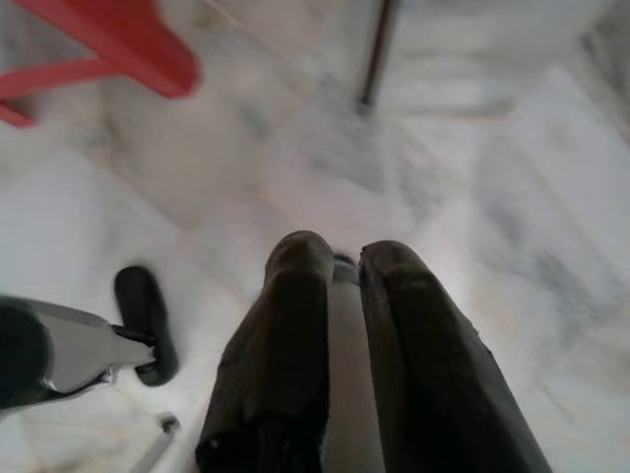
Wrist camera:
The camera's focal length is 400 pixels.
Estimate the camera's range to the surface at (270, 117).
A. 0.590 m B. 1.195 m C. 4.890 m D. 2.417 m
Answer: A
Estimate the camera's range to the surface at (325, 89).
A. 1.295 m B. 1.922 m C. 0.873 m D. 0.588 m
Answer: D
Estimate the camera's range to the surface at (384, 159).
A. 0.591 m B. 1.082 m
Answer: A
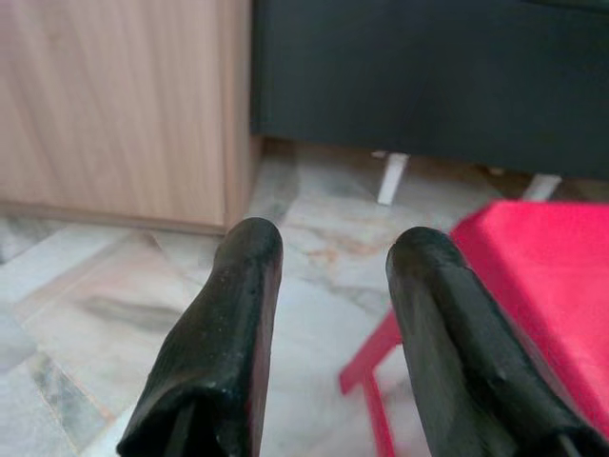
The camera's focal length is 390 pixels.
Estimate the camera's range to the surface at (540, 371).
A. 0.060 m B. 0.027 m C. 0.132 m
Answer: A
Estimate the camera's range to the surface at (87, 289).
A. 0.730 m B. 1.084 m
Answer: A
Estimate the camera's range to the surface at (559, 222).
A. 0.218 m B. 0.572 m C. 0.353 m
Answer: C
